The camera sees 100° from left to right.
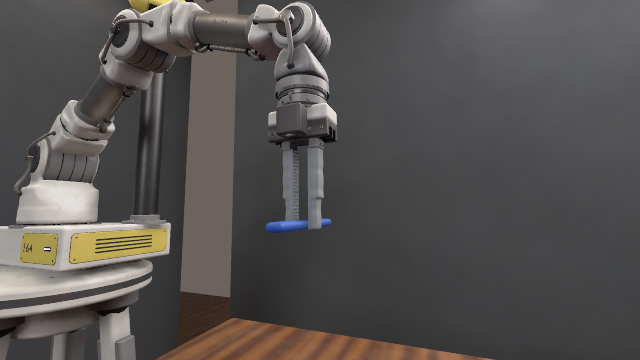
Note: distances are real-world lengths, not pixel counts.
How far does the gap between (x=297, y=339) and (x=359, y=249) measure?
2.920ft

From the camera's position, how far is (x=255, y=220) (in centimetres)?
159.0

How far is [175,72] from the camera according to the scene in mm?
1973

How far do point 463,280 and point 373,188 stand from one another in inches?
22.09

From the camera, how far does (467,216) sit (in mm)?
1182

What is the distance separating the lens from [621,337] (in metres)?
0.960

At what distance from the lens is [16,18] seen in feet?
3.950

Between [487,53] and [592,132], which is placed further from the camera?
[487,53]

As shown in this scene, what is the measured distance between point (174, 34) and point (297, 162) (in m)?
0.303

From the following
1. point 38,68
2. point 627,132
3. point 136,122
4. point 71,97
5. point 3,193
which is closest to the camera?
point 627,132

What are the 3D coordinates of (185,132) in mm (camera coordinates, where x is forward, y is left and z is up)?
(2024, 1018, 359)

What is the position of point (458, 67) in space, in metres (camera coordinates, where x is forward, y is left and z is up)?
(1.264, -0.655, 0.532)

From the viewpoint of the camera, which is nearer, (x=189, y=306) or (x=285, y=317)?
(x=285, y=317)

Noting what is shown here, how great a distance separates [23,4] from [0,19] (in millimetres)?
134

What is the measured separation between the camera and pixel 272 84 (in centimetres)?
165.4

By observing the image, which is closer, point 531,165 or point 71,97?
point 531,165

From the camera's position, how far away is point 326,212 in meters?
1.430

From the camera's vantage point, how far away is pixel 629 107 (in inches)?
40.19

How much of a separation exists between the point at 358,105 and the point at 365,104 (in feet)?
0.124

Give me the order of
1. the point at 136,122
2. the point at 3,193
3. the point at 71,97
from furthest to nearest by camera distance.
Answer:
the point at 136,122 > the point at 71,97 > the point at 3,193

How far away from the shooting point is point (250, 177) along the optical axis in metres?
1.638

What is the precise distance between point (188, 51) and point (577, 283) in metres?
1.470

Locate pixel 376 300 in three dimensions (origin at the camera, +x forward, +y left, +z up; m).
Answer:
(1.285, -0.272, -0.579)
